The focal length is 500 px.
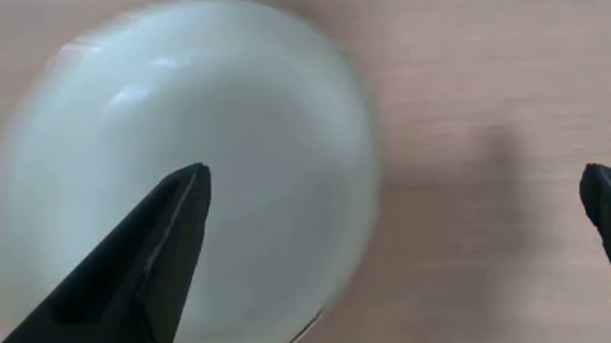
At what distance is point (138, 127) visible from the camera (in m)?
0.220

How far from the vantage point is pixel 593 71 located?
18.0cm

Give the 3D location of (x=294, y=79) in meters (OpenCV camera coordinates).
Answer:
(-0.004, -0.039, 0.212)

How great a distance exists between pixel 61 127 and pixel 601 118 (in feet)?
0.713

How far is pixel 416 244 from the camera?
17.0 cm

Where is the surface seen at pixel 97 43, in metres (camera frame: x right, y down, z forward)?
(-0.088, -0.055, 0.226)

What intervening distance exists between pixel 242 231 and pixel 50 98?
107mm

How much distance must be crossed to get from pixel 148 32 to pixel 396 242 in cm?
13.9

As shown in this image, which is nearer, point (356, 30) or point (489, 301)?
point (489, 301)

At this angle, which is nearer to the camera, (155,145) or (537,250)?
(537,250)

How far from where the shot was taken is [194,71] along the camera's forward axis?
0.741 feet

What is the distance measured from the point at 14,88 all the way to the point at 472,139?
210 millimetres

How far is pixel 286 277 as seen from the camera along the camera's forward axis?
17.7cm

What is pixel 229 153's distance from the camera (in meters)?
0.204

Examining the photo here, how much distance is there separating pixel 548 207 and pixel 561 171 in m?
0.015

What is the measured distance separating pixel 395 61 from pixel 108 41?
0.403 feet

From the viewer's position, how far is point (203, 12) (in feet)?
0.735

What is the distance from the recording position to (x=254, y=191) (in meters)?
0.195

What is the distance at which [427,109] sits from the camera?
191 mm

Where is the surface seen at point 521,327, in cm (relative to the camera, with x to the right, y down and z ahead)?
(6.9, 5.0, 15.1)
